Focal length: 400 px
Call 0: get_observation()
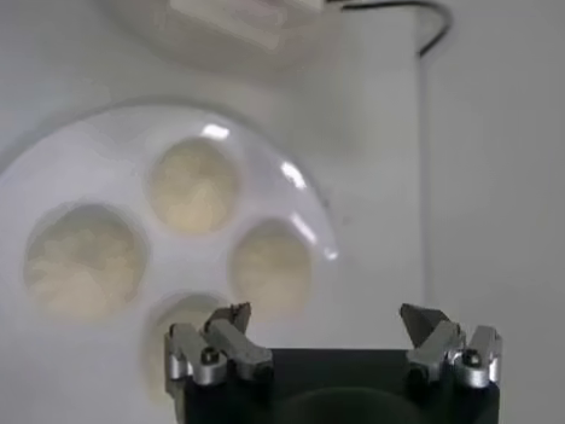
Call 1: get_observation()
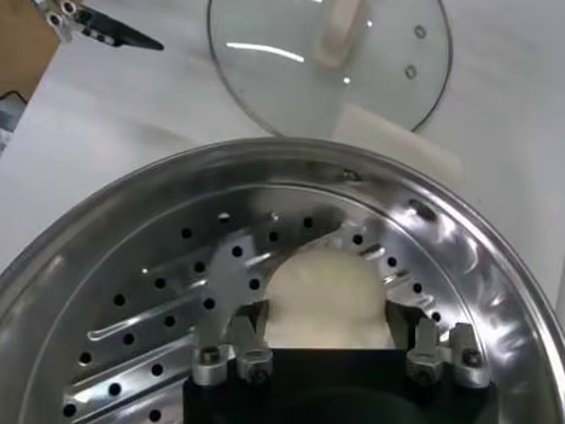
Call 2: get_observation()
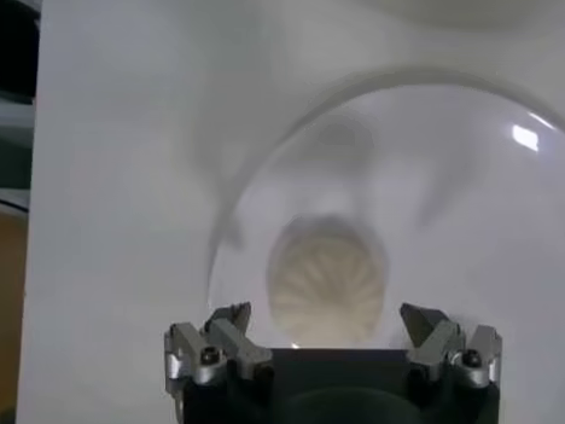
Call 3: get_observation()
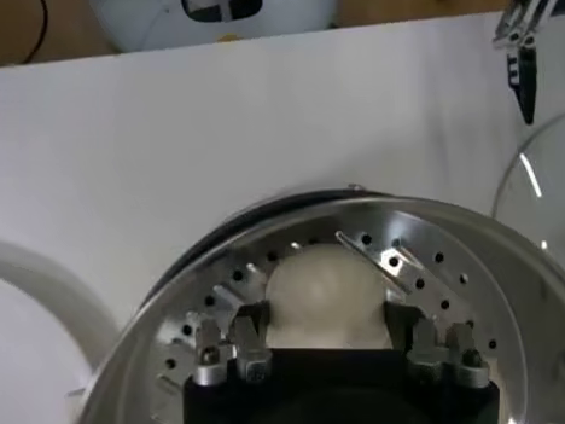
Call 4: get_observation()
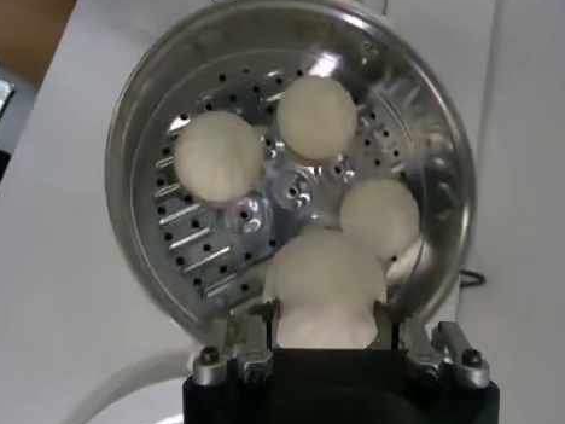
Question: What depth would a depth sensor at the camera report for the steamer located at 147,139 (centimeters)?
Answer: 35.0 centimetres

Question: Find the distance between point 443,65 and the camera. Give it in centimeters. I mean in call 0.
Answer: 53.6 centimetres

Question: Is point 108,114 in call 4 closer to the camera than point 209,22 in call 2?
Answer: no

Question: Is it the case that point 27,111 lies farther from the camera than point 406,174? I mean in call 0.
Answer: no

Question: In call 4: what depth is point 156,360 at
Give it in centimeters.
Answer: 46.2 centimetres

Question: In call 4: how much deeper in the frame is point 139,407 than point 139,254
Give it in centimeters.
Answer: 13.5 centimetres

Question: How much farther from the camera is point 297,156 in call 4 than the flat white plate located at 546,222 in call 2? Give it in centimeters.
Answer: 9.5 centimetres

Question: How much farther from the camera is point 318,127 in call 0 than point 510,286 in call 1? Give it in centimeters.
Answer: 25.0 centimetres

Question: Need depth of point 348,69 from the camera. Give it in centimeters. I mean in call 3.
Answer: 40.5 centimetres

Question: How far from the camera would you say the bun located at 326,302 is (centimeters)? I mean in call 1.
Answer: 22.3 centimetres

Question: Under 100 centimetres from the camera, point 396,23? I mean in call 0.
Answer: yes

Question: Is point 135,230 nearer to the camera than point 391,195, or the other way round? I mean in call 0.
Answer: point 135,230

